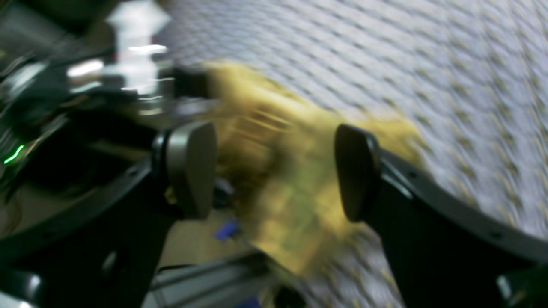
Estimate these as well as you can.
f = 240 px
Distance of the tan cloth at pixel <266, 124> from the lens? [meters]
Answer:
I'd estimate 0.179 meters.
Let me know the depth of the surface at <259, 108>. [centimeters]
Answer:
The depth is 17.3 centimeters.
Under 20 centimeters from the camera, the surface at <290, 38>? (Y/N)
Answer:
N.
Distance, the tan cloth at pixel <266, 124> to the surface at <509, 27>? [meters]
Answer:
Around 0.243 meters, point to point.
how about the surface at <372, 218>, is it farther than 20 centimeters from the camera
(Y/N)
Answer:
N.
